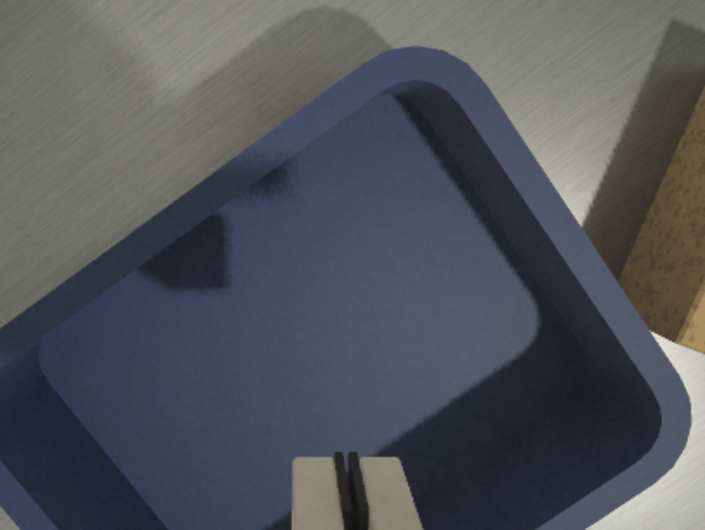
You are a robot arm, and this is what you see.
quick check: the surface at (431,127) or the surface at (632,520) closer to cam?
(a) the surface at (632,520) (b) the surface at (431,127)
b
Depth estimate for the surface at (297,244), please.
(a) 168 millimetres (b) 250 millimetres
a
depth from camera for the surface at (603,211)
(a) 323 millimetres (b) 1061 millimetres (c) 586 millimetres (d) 179 millimetres
d
Give the depth of the tray seen at (320,350) relative to the camera.
(a) 175 millimetres (b) 82 millimetres
a
Find the distance between the surface at (51,138) and the camera.
(a) 267 millimetres (b) 452 millimetres (c) 157 millimetres
c
